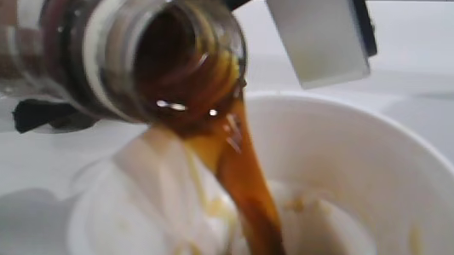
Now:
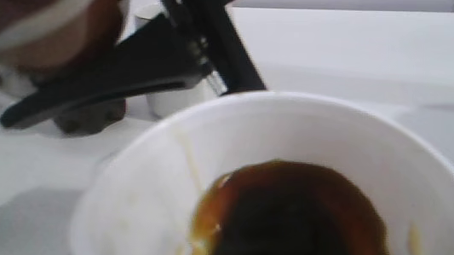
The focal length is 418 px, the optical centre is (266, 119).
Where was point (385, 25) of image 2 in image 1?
[379, 15]
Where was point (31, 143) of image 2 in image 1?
[23, 140]
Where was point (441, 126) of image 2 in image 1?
[439, 115]
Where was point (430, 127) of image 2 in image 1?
[428, 116]
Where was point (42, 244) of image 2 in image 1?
[35, 242]
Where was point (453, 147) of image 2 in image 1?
[451, 135]
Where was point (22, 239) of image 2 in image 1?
[15, 237]
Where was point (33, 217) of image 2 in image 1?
[26, 215]
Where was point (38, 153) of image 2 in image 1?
[30, 151]
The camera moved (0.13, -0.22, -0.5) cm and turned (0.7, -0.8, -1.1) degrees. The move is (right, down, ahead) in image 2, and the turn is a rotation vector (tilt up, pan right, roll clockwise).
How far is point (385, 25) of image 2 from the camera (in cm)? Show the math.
Match in image 1: (379, 15)
Lens distortion: small
Corrected for the turn = (379, 15) rotated by (-0.7, 0.8, 1.1) degrees = (387, 22)
Disparity in y = 22 - 25 = -3 px, too small to triangulate
Depth ≈ 55.5 cm
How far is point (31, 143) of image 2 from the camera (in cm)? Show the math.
Match in image 1: (23, 140)
Lens distortion: small
Corrected for the turn = (23, 140) rotated by (-0.7, 0.8, 1.1) degrees = (30, 140)
Disparity in y = 140 - 143 = -3 px, too small to triangulate
Depth ≈ 34.4 cm
